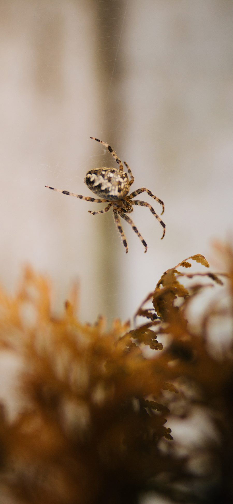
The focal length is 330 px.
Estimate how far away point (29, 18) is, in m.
0.10
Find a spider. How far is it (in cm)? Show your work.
Location: (116, 194)
Endpoints: (90, 136), (161, 238)
Size in pixels = √((161 − 90)² + (238 − 136)²) = 124 px
Actual size ≈ 2.7 cm
Distance from the camera = focal length × actual size / size in pixels = 330 × 2.7 / 124 = 7.2 cm
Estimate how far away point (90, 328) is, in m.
0.05
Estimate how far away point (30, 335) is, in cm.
5.4
